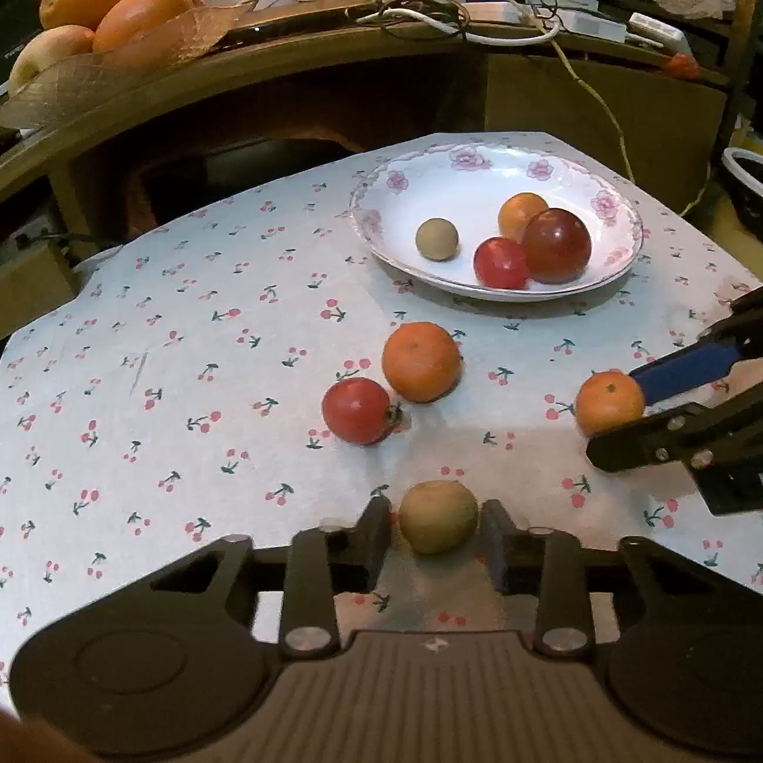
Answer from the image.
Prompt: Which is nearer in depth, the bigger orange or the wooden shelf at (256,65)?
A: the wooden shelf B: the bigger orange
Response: B

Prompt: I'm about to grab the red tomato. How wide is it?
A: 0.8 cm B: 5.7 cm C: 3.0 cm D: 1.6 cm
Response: C

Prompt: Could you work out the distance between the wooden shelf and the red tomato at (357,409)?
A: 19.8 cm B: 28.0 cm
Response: B

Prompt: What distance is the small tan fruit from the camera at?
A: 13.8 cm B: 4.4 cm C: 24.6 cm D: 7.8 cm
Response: A

